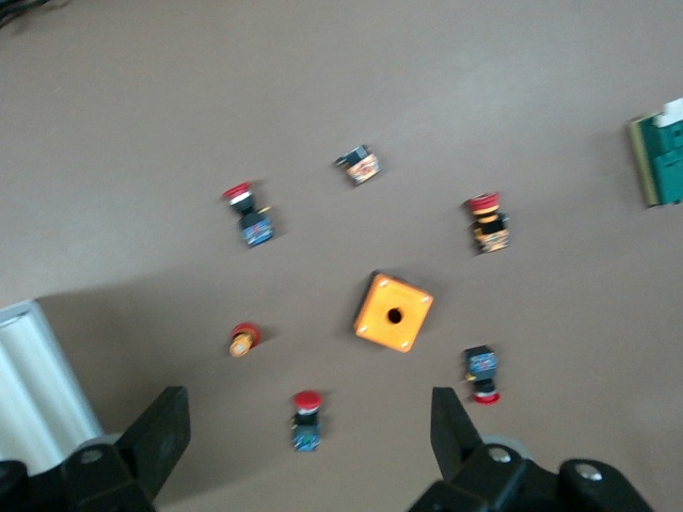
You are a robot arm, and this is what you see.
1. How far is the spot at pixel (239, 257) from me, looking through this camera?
560 mm
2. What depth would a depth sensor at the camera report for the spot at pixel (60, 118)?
516 mm
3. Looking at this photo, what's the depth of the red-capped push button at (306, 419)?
578 mm
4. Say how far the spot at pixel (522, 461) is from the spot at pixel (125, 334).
581 mm
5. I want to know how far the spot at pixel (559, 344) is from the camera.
612 mm
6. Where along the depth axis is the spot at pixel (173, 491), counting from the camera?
611 mm
